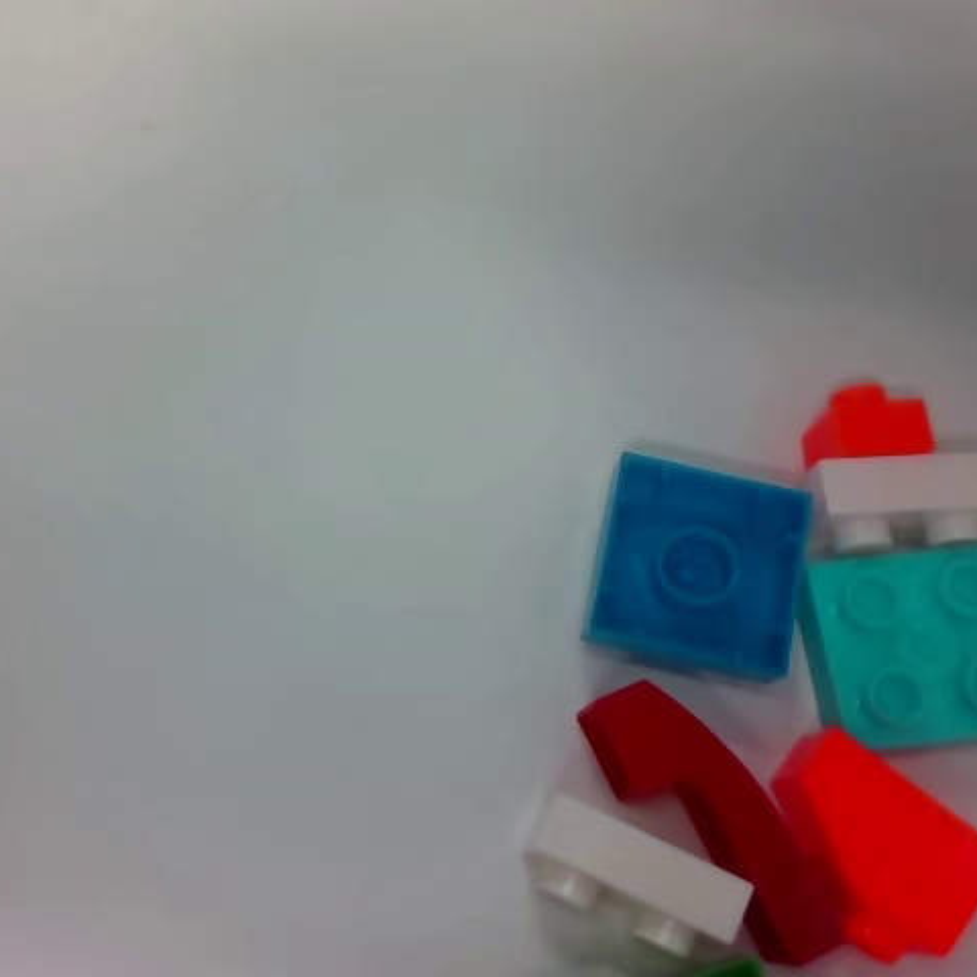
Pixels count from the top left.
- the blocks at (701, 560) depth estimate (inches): 8.1
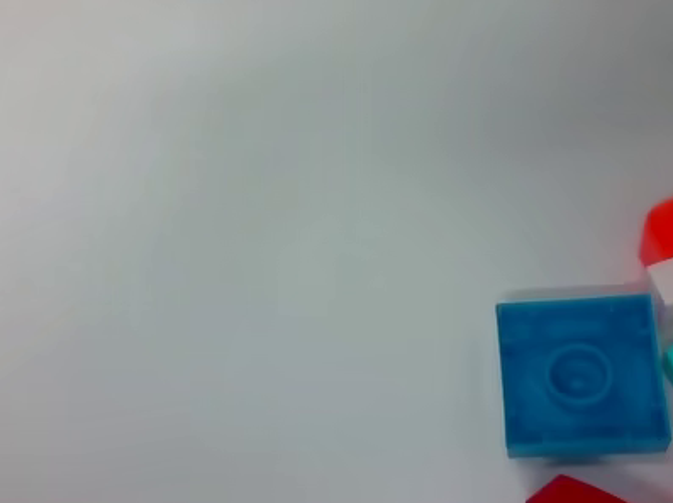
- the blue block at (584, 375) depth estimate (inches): 8.4
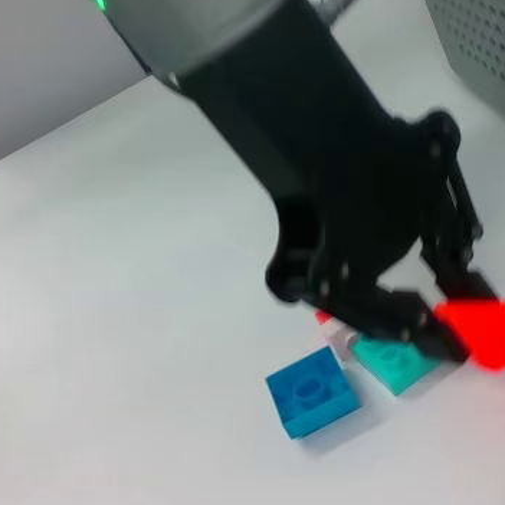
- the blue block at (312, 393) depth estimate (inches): 14.2
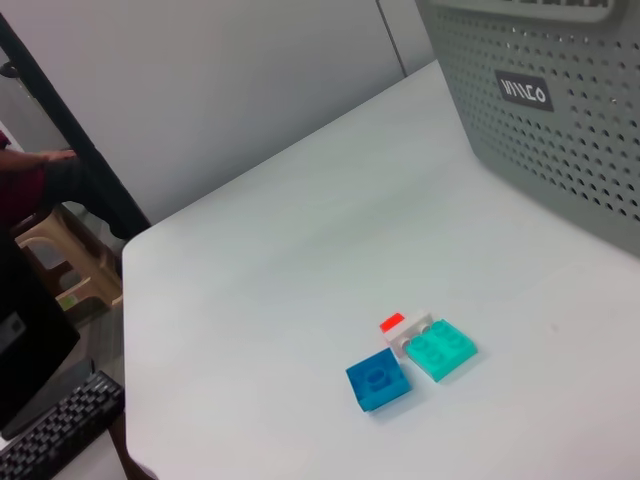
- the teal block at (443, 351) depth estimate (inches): 14.2
